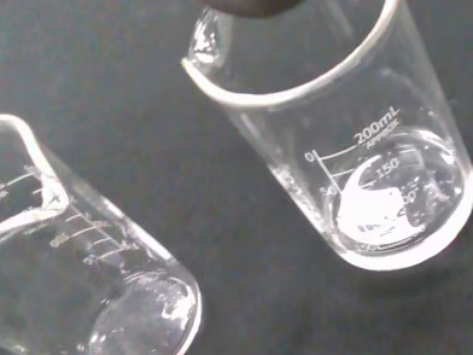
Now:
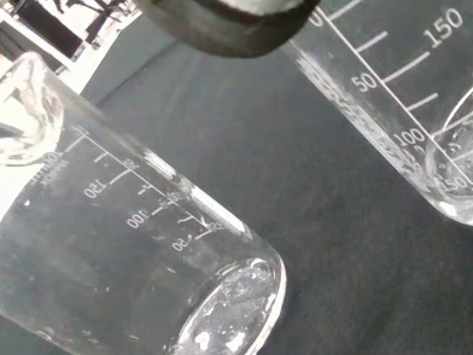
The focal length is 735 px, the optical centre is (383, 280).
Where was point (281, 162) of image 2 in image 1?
[158, 181]
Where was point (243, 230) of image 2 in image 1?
[167, 257]
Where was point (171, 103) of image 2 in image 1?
out of view
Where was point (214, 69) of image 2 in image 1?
[30, 56]
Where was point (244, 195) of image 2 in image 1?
[120, 206]
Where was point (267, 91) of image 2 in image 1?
[115, 100]
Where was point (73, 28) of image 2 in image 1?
out of view
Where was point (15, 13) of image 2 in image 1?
out of view
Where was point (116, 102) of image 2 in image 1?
out of view
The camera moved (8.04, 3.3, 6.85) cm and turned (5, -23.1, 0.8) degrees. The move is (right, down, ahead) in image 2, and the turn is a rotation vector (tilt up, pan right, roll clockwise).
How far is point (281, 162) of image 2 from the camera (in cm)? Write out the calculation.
Same point in image 1: (158, 181)
Lens distortion: small
Without the rotation = (158, 181) rotated by (-5, 23.1, -0.8) degrees = (461, 250)
Shift in x = 461 - 281 = 180 px
Pixels from centre = 461 - 383 = 78 px
Depth = (focal length * move right - pixels from centre * move ahead) / shift = (735 * 8.04 - 78 * 6.85) / 180 = (5909.4 - 534.3) / 180 = 5375.1 / 180 = 29.9 cm
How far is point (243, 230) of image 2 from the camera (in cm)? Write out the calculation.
Same point in image 1: (167, 257)
Lens distortion: small
Without the rotation = (167, 257) rotated by (-5, 23.1, -0.8) degrees = (470, 323)
Shift in x = 470 - 243 = 227 px
Pixels from centre = 470 - 383 = 87 px
Depth = (focal length * move right - pixels from centre * move ahead) / shift = (735 * 8.04 - 87 * 6.85) / 227 = (5909.4 - 595.95) / 227 = 5313.45 / 227 = 23.4 cm
